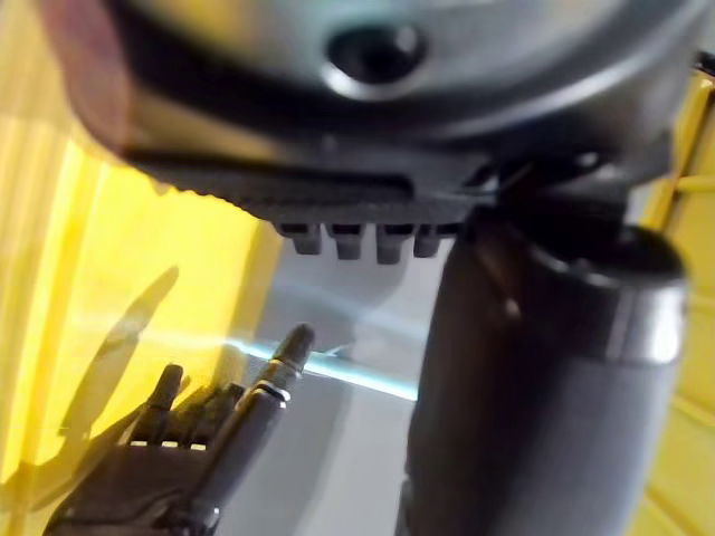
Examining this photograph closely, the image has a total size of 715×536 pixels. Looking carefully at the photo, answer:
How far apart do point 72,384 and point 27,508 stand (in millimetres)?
70

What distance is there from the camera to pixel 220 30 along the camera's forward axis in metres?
0.040

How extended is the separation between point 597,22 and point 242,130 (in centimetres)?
4.7

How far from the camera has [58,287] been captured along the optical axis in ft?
0.463

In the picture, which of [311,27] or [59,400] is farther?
[59,400]

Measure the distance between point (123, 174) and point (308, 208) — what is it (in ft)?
0.475

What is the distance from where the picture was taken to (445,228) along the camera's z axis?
0.087 metres

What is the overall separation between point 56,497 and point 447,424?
0.751ft

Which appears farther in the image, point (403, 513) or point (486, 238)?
point (403, 513)

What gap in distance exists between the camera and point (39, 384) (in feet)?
0.484

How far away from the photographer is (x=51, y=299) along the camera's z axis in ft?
0.463

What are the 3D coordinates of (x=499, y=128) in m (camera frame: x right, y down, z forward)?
(0.018, -0.022, 0.046)

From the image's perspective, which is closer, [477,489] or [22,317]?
[477,489]

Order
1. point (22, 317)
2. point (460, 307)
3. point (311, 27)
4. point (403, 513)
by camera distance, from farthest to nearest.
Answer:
1. point (22, 317)
2. point (403, 513)
3. point (460, 307)
4. point (311, 27)

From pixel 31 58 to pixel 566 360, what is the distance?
0.190 metres

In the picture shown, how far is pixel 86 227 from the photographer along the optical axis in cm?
14.4

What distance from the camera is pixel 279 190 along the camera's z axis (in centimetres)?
5.8

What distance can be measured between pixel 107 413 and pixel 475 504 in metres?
0.234

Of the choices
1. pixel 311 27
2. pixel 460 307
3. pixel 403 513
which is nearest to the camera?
pixel 311 27

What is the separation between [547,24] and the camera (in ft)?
0.127

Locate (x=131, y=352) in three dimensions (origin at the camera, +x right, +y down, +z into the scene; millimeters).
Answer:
(-153, 41, 211)

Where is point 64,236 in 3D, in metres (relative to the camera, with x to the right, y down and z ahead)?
(-0.128, -0.021, 0.137)

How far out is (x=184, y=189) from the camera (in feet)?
0.190
